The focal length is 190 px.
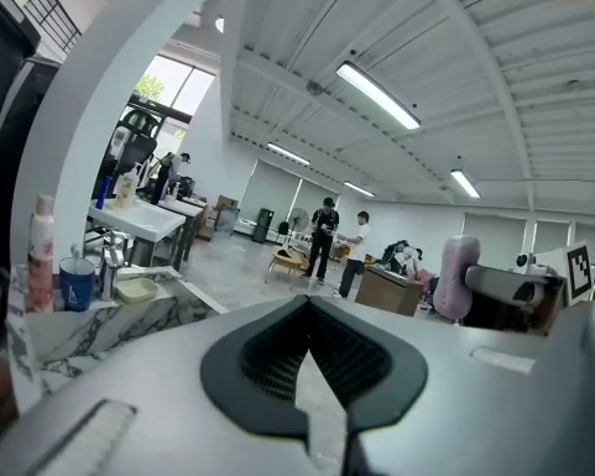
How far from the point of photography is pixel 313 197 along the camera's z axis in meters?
5.135

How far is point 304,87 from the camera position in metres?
1.930

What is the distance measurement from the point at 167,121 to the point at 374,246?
6775 mm

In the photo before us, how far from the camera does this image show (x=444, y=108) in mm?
1523

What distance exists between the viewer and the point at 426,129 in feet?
6.717

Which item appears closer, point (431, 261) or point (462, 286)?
point (462, 286)

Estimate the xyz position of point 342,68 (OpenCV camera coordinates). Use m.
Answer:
(0.396, -1.508, 1.243)

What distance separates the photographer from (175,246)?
4.705 feet

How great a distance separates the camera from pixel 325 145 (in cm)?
373.8

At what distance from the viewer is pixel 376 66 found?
134.8cm

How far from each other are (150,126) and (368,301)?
322.8 cm

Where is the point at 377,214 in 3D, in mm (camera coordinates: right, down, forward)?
(2310, -638, 5080)

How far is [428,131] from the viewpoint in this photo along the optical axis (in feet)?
6.791

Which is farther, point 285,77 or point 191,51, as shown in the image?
point 191,51

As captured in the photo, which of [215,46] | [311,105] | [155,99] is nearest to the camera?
[311,105]

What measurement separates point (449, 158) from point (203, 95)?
619.7cm

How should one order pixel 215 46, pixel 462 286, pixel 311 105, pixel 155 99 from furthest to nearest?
1. pixel 155 99
2. pixel 215 46
3. pixel 311 105
4. pixel 462 286

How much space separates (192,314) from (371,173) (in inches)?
193.15

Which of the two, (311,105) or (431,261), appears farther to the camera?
(431,261)

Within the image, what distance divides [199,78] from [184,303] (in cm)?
633.3

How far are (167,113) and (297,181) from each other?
425.8 centimetres

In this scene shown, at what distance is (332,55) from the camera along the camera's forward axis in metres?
1.399

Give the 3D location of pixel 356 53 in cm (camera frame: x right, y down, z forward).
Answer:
(58.6, -180.6, 126.9)
